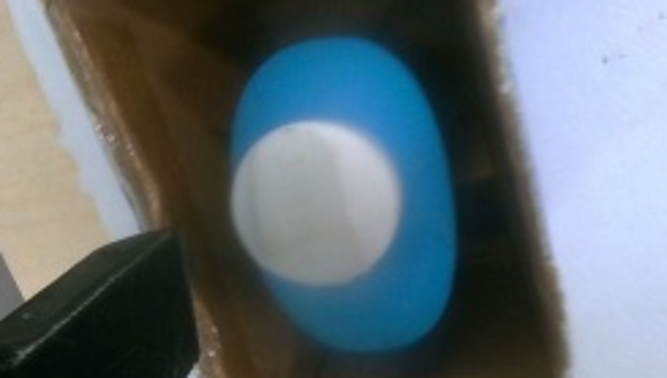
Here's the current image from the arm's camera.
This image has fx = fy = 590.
(1) Need depth of the point at [183, 178] from the camera. Report lengths in cm.
Solution: 17.8
(2) How far off is the point at [270, 99] from whoever took this picture in cm?
Solution: 13.6
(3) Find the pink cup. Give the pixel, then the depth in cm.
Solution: not found
(4) distance camera the blue bottle near [355, 199]
Report lengths in cm.
Solution: 11.4
